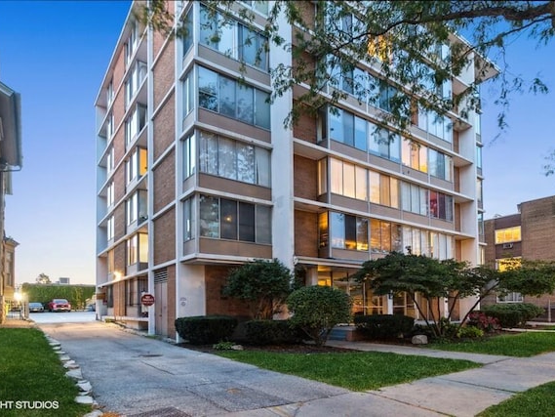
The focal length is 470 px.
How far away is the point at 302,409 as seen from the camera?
7.13 meters

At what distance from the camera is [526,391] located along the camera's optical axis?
8.44m

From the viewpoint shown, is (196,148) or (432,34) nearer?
(432,34)

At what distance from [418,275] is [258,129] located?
9016mm

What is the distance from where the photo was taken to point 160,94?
74.2 feet

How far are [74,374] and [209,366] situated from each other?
3056 mm

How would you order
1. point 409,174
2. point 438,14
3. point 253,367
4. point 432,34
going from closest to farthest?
point 438,14, point 432,34, point 253,367, point 409,174

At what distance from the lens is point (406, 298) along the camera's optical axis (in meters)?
27.2

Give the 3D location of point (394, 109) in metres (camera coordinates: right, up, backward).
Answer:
(2.43, 2.05, -9.73)

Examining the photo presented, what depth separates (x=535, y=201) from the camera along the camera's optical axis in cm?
3914

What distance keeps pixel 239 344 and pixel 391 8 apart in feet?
39.1

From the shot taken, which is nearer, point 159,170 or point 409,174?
point 159,170

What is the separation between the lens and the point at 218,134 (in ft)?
61.8

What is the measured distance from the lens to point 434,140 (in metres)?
29.0

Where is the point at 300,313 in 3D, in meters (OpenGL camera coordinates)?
(0.75, -3.37, -15.04)

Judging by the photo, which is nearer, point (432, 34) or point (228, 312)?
point (432, 34)

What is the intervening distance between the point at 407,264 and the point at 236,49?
11.3 m

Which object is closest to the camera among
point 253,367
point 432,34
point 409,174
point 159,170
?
point 432,34

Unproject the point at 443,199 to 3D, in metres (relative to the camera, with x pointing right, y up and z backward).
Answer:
(10.50, 0.56, -29.56)

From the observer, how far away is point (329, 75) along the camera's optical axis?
10.3m

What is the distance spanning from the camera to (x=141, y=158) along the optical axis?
26358 millimetres

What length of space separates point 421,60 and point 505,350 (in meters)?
9.74

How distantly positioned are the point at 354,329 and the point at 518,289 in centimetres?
651
